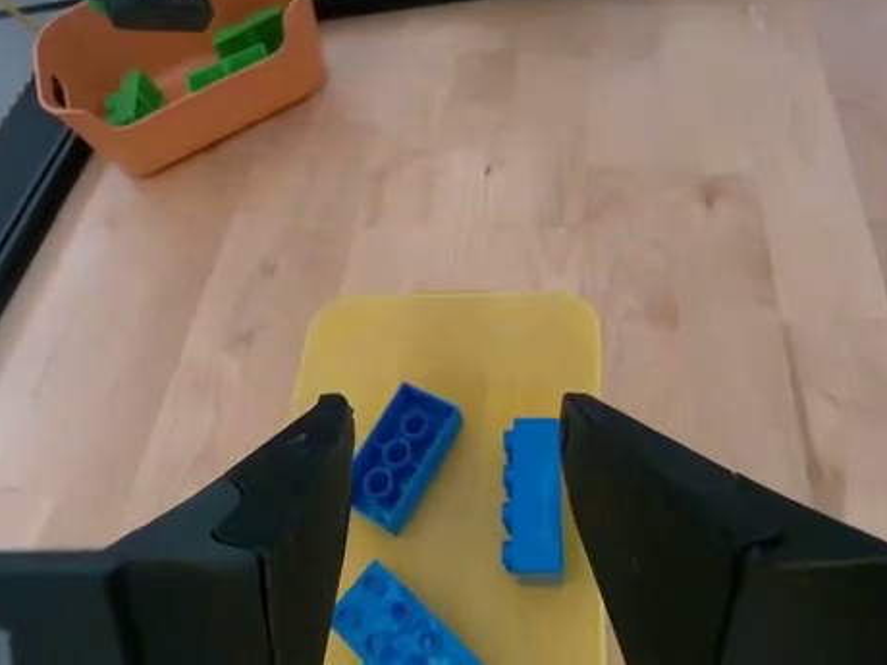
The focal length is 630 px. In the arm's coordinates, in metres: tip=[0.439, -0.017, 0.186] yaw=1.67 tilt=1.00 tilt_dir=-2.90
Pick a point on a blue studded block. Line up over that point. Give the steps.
Blue studded block: at (533, 552)
Where the gripper would land: (526, 630)
Error right in the image ~ 0.007 m
Error up in the image ~ 0.022 m
Image right, in the arm's axes = (cos(yaw), sin(yaw)) = (cos(1.67), sin(1.67)) = (-0.099, 0.995)
Image up, in the arm's axes = (-sin(yaw), cos(yaw)) = (-0.995, -0.099)
Move = error right * image right + error up * image up = 0.007 * (-0.099, 0.995) + 0.022 * (-0.995, -0.099) = (-0.023, 0.005) m
Target = tip + move = (0.439, -0.017) + (-0.023, 0.005) = (0.416, -0.012) m
Length of the move = sqrt((-0.023)**2 + 0.005**2) = 0.024 m
Lined up already (within 0.02 m)? 0.024 >= 0.02, so no
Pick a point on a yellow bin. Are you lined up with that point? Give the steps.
Yellow bin: at (498, 349)
Where the gripper would land: (526, 630)
Error right in the image ~ 0.003 m
Error up in the image ~ 0.117 m
Image right, in the arm's axes = (cos(yaw), sin(yaw)) = (cos(1.67), sin(1.67)) = (-0.099, 0.995)
Image up, in the arm's axes = (-sin(yaw), cos(yaw)) = (-0.995, -0.099)
Move = error right * image right + error up * image up = 0.003 * (-0.099, 0.995) + 0.117 * (-0.995, -0.099) = (-0.117, -0.009) m
Target = tip + move = (0.439, -0.017) + (-0.117, -0.009) = (0.322, -0.026) m
Length of the move = sqrt((-0.117)**2 + (-0.009)**2) = 0.117 m
Lined up (within 0.02 m)? 0.117 >= 0.02, so no
